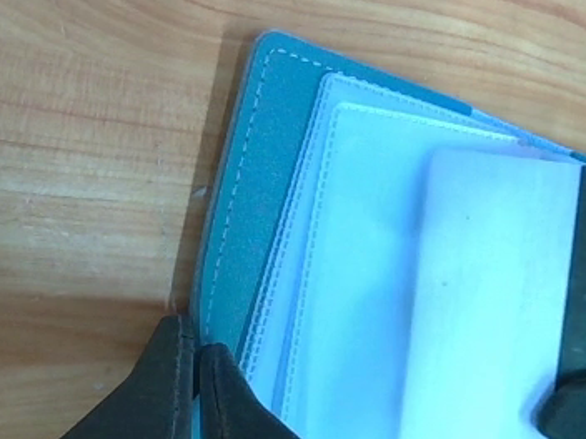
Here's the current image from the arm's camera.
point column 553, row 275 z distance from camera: 16.8 centimetres
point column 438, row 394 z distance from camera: 16.1 centimetres
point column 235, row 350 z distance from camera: 14.6 centimetres
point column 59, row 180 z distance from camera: 13.2 centimetres
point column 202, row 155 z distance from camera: 14.8 centimetres
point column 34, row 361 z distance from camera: 13.2 centimetres
